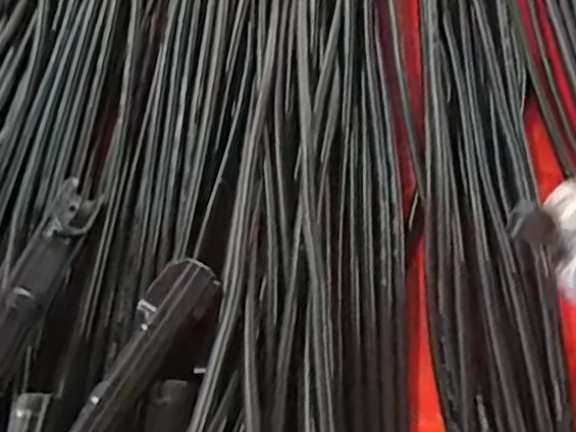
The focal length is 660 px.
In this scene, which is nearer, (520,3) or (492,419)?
(492,419)

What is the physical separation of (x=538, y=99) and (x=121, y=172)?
350 mm

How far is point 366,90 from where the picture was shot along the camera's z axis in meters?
0.550

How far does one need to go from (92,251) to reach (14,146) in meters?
0.115

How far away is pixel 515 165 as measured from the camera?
0.520 meters

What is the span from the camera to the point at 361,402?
16.50 inches

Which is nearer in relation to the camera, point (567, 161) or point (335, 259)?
point (335, 259)

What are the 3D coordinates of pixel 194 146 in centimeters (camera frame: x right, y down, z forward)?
(-7.3, -5.4, 51.5)

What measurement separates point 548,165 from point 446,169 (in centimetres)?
8.8

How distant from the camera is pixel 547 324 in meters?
0.438

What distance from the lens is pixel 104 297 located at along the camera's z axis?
463 millimetres

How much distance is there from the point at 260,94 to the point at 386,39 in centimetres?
12.8

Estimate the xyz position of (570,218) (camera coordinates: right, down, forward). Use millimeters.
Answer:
(163, 1, 380)

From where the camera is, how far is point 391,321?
0.450 m

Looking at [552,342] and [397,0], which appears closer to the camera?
[552,342]

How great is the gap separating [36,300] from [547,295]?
13.46 inches

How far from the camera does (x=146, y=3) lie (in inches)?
23.18

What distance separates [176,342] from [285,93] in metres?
0.232

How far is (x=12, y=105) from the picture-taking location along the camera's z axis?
1.749 feet

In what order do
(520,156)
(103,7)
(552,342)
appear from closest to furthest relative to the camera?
(552,342) → (520,156) → (103,7)

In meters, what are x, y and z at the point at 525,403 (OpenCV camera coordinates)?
(0.148, 0.117, 0.409)

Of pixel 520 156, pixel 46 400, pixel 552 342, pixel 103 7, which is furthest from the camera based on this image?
pixel 103 7

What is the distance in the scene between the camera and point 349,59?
563 mm
